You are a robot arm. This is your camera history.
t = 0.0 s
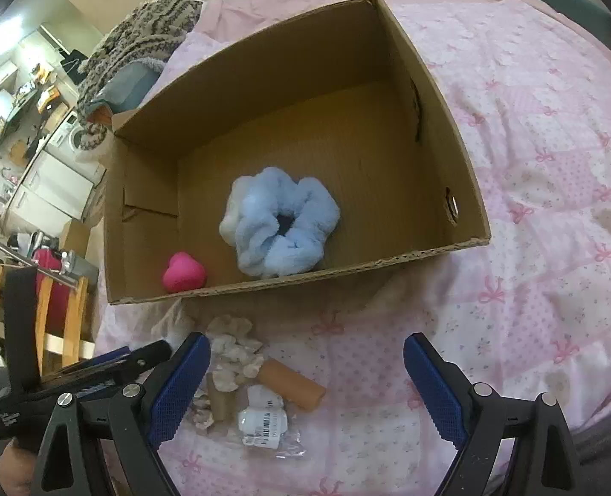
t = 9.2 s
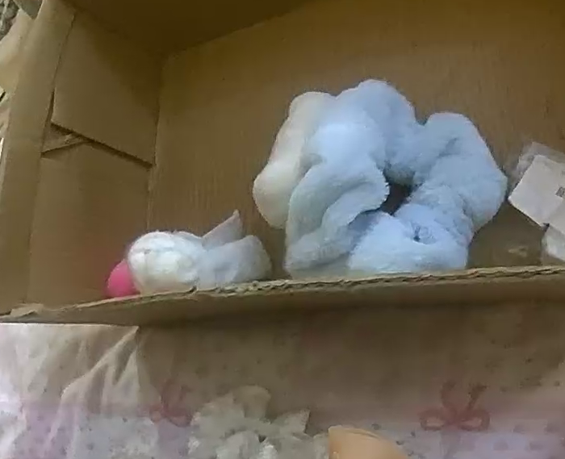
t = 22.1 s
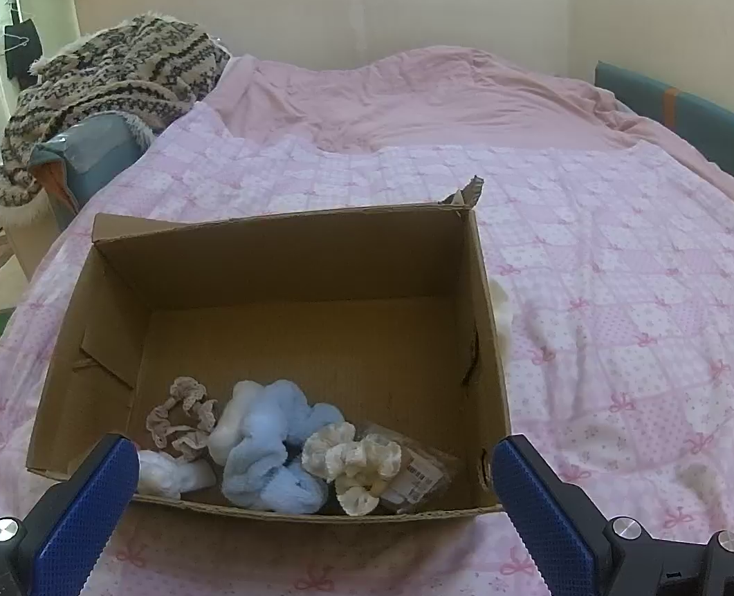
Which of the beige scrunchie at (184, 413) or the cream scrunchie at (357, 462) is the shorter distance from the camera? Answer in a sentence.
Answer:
The cream scrunchie is nearer.
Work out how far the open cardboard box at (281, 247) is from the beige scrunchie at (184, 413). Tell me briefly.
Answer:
Best guess: 153 mm.
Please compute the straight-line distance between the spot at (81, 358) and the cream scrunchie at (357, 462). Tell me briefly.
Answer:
roughly 210 mm
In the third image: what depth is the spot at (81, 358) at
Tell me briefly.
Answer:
Estimated at 257 mm.
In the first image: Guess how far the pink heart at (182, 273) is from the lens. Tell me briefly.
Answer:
Estimated at 233 mm.
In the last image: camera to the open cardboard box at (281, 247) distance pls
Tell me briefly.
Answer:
Maybe 295 mm.
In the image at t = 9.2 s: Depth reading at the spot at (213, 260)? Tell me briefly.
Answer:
Close to 215 mm.
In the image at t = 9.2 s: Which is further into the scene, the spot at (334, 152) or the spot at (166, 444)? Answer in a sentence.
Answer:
That would be the spot at (166, 444).
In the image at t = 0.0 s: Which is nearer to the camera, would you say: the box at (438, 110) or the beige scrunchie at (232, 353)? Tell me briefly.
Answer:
the box
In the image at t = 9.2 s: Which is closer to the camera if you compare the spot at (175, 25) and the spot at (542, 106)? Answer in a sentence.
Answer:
That would be the spot at (542, 106).
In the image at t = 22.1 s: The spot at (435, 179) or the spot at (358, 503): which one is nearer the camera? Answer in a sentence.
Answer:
The spot at (358, 503) is nearer.
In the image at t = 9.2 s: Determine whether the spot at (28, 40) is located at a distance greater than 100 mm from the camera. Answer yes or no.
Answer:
Yes
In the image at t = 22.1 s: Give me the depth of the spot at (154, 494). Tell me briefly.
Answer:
Depth: 216 mm.
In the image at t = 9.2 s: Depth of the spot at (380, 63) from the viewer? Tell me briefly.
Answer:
Roughly 238 mm from the viewpoint.
